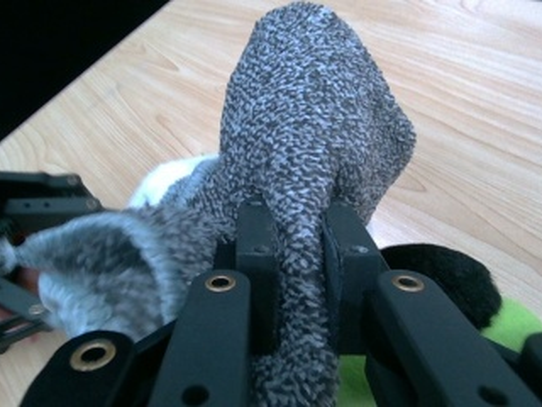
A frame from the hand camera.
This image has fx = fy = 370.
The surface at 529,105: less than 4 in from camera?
No.
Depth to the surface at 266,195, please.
3.8 in.
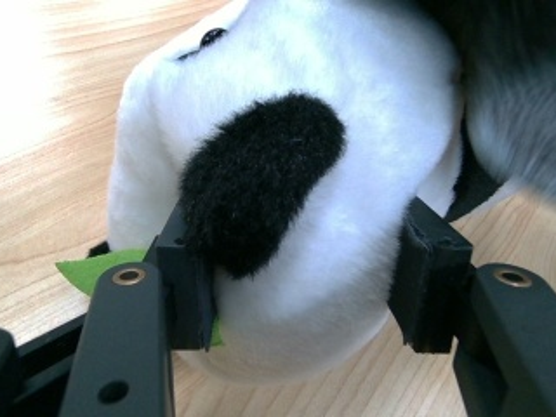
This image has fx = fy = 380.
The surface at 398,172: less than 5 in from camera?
Yes.
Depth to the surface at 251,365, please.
4.4 in.
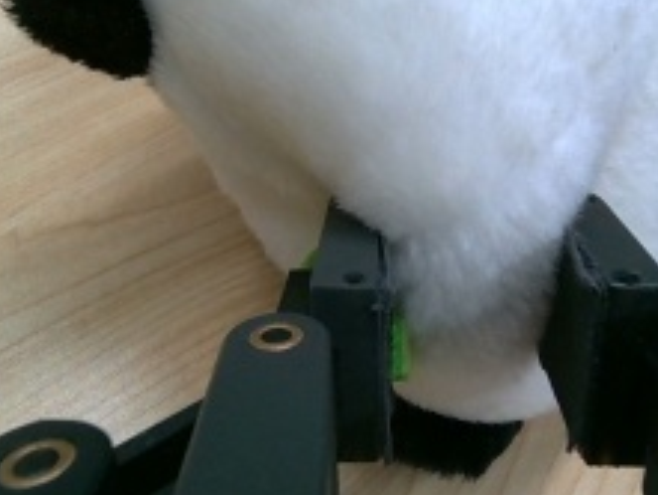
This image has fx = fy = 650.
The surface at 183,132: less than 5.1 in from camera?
No.
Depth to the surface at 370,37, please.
3.4 in.
